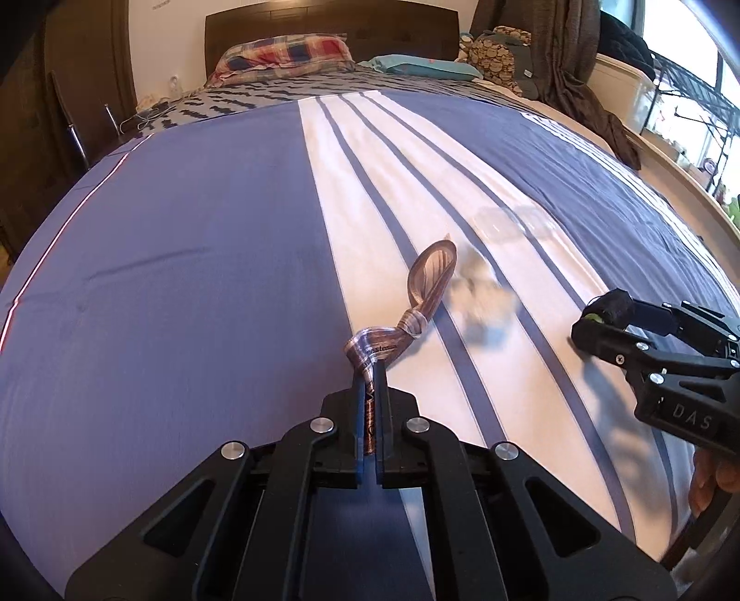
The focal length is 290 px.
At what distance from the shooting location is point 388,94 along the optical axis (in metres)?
0.57

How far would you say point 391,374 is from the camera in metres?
0.13

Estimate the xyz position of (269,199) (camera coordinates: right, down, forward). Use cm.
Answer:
(-8.7, -8.6, 22.3)

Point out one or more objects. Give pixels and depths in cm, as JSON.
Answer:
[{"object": "twisted wrapper", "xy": [419, 296], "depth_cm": 13.8}]

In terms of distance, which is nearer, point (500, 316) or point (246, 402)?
point (246, 402)

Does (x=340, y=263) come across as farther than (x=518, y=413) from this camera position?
Yes

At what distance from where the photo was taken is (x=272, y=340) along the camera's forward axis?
0.14 meters

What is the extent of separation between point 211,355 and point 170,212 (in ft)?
0.58

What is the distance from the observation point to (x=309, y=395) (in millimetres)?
119

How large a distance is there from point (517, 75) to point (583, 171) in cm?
119.4

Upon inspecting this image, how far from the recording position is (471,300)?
0.514 feet

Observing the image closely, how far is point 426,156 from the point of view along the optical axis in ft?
0.95

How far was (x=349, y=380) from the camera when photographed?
0.409ft

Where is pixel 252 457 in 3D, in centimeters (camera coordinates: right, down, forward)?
(-3.3, 4.4, 6.5)

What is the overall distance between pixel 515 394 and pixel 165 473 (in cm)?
17.0

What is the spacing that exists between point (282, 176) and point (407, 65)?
122.9 cm

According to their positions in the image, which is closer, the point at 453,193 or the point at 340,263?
the point at 340,263

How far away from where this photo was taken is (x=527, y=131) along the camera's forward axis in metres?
0.47
